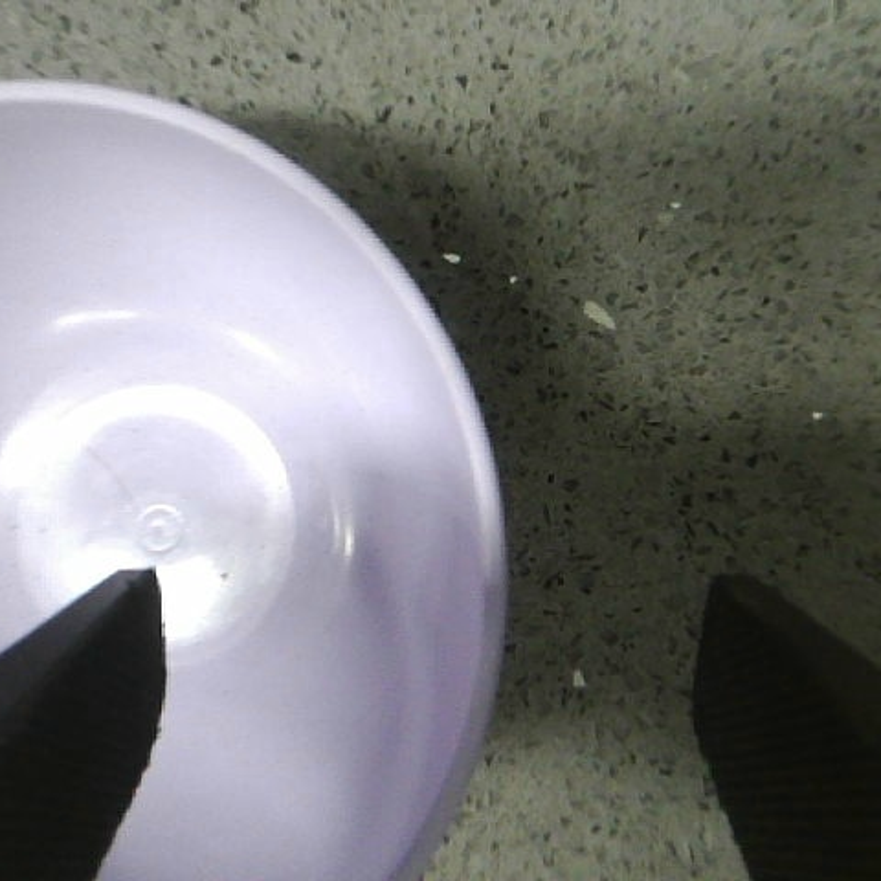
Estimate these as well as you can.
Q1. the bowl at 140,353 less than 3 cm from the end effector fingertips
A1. no

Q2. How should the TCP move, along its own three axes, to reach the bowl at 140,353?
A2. left by 5.4 cm; up by 2.1 cm; forward by 6.0 cm

